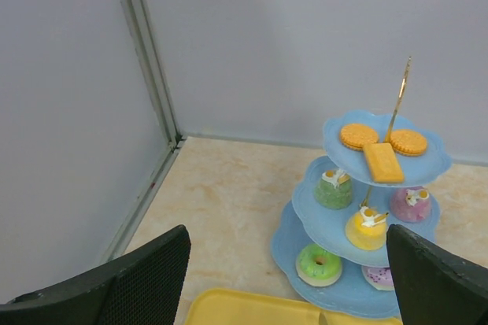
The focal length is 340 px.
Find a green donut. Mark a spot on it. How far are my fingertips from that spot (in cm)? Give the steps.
Where the fingertips would meet: at (288, 233), depth: about 14.9 cm
Green donut: at (318, 264), depth: about 50.3 cm
Forward = object depth - fingertip depth = 50.3 - 14.9 = 35.4 cm
Right of the fingertips: about 4.5 cm
Down from the fingertips: about 9.2 cm
Total distance = sqrt(forward^2 + right^2 + down^2) = sqrt(35.4^2 + 4.5^2 + 9.2^2) = 36.9 cm
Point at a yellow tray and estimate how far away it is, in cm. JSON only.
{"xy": [262, 323], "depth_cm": 47.0}
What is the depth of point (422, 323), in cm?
11.0
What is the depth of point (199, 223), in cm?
59.1
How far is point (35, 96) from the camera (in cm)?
42.5
